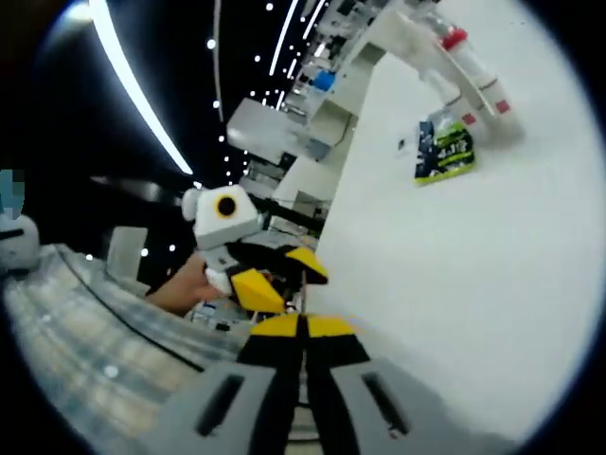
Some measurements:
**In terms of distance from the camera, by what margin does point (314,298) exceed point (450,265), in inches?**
Approx. 11.5 inches.

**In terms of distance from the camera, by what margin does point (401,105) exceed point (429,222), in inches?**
Approx. 6.5 inches.

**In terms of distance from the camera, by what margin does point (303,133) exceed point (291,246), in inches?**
Approx. 145.4 inches.

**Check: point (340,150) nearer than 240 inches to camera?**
Yes.

